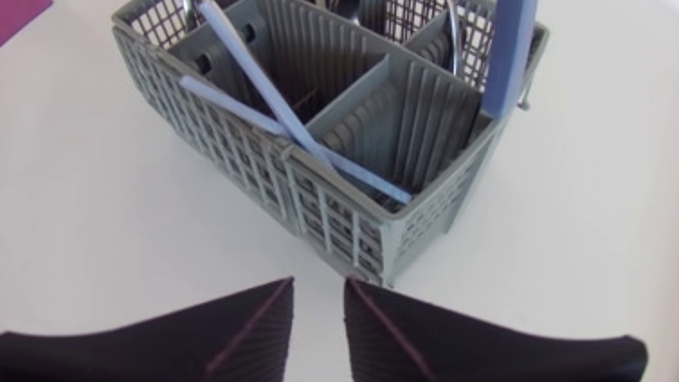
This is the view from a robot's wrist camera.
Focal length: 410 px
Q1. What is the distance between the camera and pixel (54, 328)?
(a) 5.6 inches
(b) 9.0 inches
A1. b

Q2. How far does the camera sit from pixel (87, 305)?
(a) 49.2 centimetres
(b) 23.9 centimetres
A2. b

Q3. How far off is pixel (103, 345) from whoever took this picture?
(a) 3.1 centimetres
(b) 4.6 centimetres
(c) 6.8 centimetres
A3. b

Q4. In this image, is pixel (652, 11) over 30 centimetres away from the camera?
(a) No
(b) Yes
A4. b

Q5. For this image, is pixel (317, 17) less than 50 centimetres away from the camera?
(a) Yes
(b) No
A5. a

